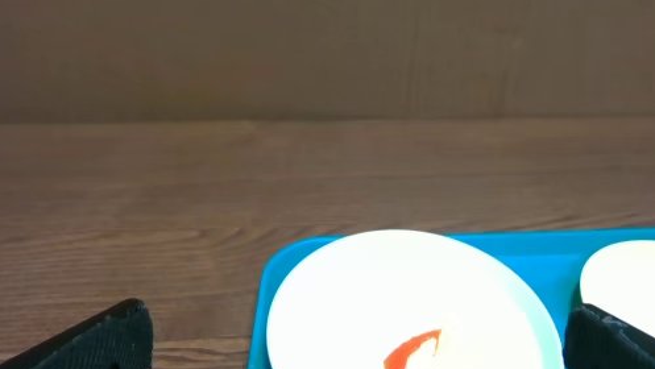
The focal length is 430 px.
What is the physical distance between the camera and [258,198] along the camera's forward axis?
44.5 cm

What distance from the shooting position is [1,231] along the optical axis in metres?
0.401

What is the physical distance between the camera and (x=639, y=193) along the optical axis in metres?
0.448

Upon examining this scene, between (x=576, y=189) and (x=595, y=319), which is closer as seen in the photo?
(x=595, y=319)

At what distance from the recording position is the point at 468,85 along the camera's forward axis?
1.965ft

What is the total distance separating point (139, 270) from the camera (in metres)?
0.356

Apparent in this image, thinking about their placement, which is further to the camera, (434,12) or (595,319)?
(434,12)

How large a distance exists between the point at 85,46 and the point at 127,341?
57.9 centimetres

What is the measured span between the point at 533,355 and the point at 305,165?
314 mm

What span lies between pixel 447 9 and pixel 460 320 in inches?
16.15

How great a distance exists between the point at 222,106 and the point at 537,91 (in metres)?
0.458

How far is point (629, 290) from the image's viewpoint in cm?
31.6

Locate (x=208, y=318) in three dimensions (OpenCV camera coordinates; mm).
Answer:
(-83, 95, 313)

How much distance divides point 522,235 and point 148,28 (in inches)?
19.60

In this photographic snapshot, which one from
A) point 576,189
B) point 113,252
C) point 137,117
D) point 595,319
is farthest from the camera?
point 137,117

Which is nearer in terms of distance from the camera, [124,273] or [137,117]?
[124,273]

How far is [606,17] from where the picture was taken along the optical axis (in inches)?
21.76

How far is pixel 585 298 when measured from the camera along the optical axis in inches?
11.83

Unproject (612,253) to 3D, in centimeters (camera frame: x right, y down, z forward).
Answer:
(23.1, 5.6, 33.1)

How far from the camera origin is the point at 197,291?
0.335 m

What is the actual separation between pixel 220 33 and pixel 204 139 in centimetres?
13.6

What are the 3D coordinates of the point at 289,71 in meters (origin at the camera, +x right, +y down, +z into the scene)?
(-0.051, -0.153, 0.580)

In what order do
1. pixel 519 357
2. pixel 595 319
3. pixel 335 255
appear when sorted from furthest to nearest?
pixel 335 255, pixel 519 357, pixel 595 319
